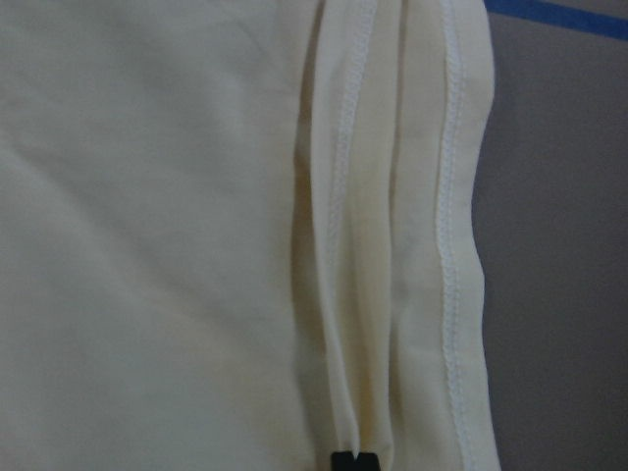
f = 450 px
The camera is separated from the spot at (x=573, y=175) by 195 mm.
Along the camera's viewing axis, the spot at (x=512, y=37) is 198 mm out.
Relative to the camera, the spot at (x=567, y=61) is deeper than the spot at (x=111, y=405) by 46 mm.
